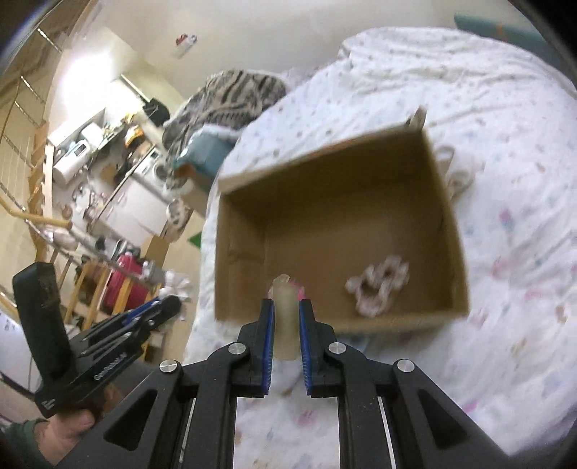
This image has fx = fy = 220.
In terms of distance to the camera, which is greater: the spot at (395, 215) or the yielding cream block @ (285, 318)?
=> The spot at (395, 215) sits farther back.
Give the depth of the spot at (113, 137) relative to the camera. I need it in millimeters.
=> About 2055 millimeters from the camera.
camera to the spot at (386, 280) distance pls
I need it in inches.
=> It's 9.2 inches away.
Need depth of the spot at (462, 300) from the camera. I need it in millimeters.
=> It's roughly 137 millimeters from the lens.
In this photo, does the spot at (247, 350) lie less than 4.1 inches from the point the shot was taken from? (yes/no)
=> Yes
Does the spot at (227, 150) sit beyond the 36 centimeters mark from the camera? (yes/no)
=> Yes
